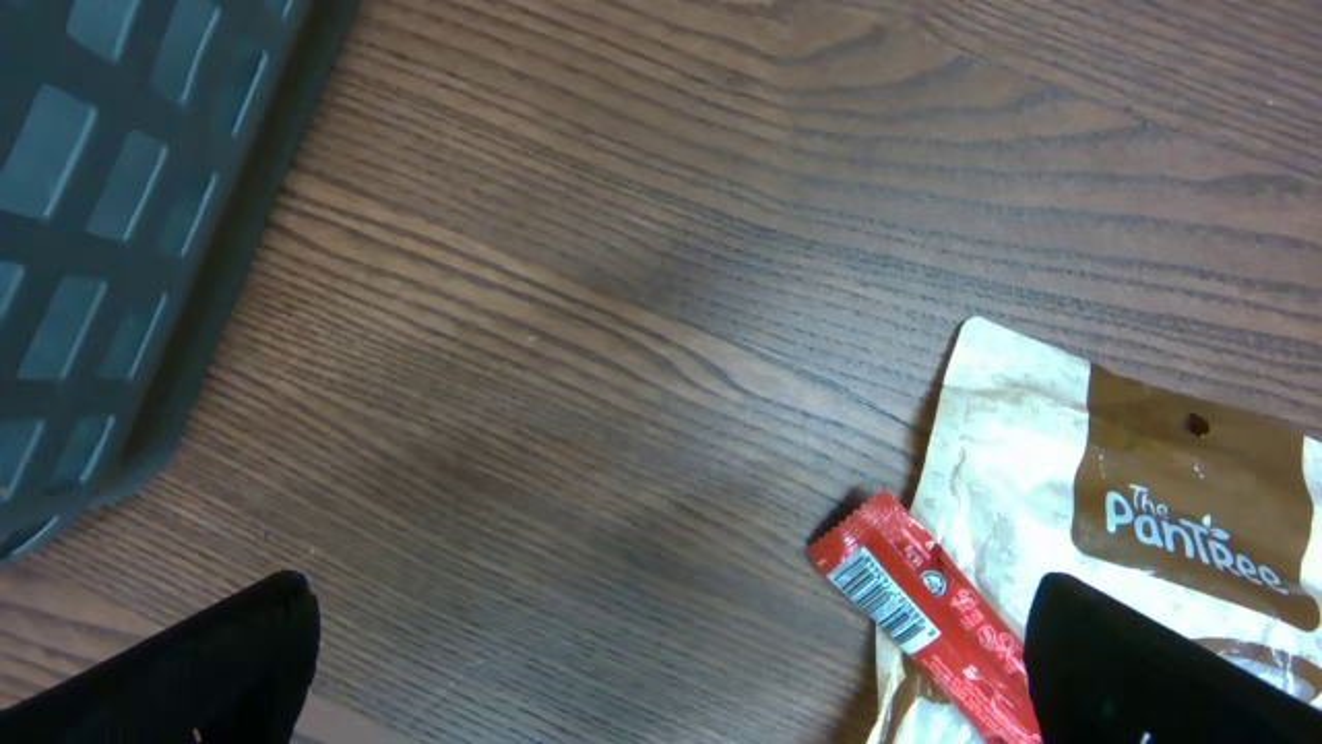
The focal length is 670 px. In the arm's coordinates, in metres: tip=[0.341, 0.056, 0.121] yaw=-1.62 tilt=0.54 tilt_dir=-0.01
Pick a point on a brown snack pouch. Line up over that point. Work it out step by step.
Brown snack pouch: at (1104, 478)
Going straight down, the gripper lands at: (669, 507)
Error right in the image ≈ 0.134 m
Error up in the image ≈ 0.012 m
Image right, in the arm's axes = (cos(yaw), sin(yaw)) = (cos(-1.62), sin(-1.62)) = (-0.049, -0.999)
Image up, in the arm's axes = (-sin(yaw), cos(yaw)) = (0.999, -0.049)
Move = error right × image right + error up × image up = 0.134 × (-0.049, -0.999) + 0.012 × (0.999, -0.049) = (0.005, -0.134) m
Target = tip + move = (0.341, 0.056) + (0.005, -0.134) = (0.346, -0.078) m
Distance to move = √(0.005² + (-0.134)²) = 0.134 m
Lined up before moving (within 0.02 m)? 0.134 ≥ 0.02, so no
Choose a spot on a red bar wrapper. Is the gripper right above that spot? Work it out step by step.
Red bar wrapper: at (878, 556)
Going straight down, the gripper lands at: (669, 507)
Error right in the image ≈ 0.065 m
Error up in the image ≈ -0.013 m
Image right, in the arm's axes = (cos(yaw), sin(yaw)) = (cos(-1.62), sin(-1.62)) = (-0.049, -0.999)
Image up, in the arm's axes = (-sin(yaw), cos(yaw)) = (0.999, -0.049)
Move = error right × image right + error up × image up = 0.065 × (-0.049, -0.999) + (-0.013) × (0.999, -0.049) = (-0.016, -0.064) m
Target = tip + move = (0.341, 0.056) + (-0.016, -0.064) = (0.325, -0.008) m
Distance to move = √((-0.016)² + (-0.064)²) = 0.066 m
Lined up (within 0.02 m)? 0.066 ≥ 0.02, so no
